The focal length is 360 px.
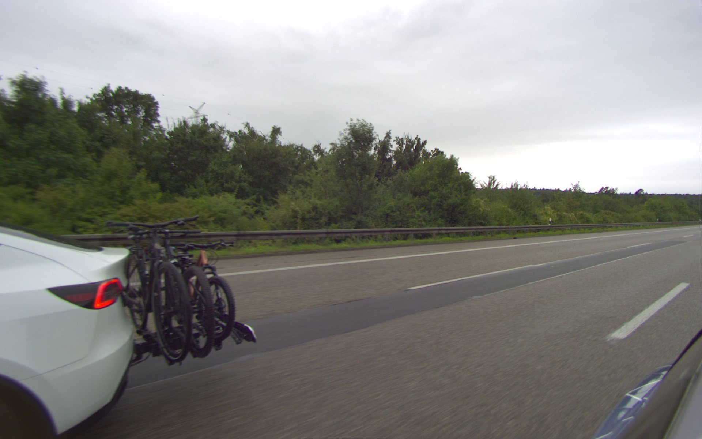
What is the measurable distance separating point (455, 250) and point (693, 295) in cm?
906

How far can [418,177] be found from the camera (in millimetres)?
26191

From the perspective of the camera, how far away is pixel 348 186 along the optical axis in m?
21.8

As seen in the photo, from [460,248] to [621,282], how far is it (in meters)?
8.21

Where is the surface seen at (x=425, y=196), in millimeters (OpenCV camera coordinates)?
(5675, -1320, 26132)

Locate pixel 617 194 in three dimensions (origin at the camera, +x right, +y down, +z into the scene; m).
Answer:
(50.23, -3.71, 67.19)

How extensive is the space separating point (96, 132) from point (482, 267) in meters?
32.6

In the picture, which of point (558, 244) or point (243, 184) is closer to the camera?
point (558, 244)

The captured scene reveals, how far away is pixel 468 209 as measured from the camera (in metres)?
27.2

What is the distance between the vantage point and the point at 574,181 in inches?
2191

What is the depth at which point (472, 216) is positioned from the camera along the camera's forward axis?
28452 millimetres

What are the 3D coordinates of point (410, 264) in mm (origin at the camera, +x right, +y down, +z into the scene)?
(1969, 1433, 11058)

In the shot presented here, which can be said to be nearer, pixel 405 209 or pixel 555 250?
pixel 555 250

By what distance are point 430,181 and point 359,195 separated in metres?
6.71

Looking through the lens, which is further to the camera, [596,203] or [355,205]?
[596,203]

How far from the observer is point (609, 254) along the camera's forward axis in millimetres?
14843

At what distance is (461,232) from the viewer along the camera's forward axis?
86.9 ft

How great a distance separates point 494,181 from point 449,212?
15598mm

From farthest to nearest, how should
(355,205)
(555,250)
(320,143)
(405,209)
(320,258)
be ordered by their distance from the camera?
(320,143), (405,209), (355,205), (555,250), (320,258)

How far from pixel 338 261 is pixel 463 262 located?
4.05 m

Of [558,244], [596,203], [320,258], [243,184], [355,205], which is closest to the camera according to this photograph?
[320,258]

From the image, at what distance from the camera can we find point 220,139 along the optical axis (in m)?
44.7

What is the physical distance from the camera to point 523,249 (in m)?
16.5
